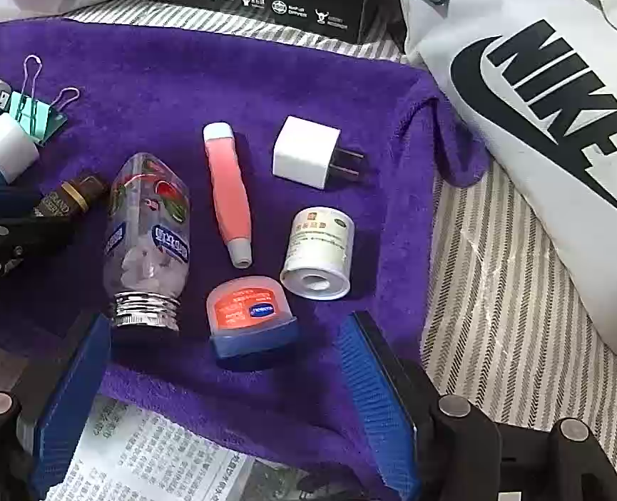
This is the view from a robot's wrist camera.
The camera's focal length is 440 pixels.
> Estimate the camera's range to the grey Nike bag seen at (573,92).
about 173 mm
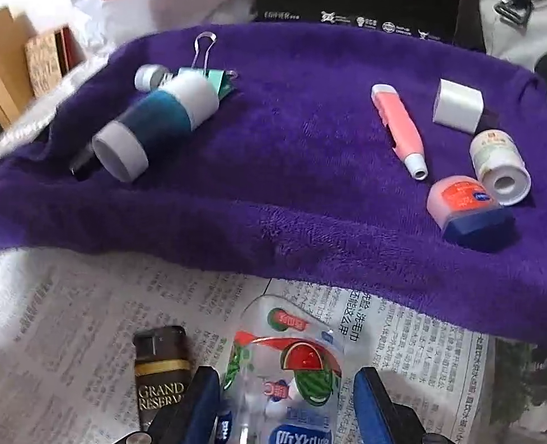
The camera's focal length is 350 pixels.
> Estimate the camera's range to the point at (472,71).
about 211 mm
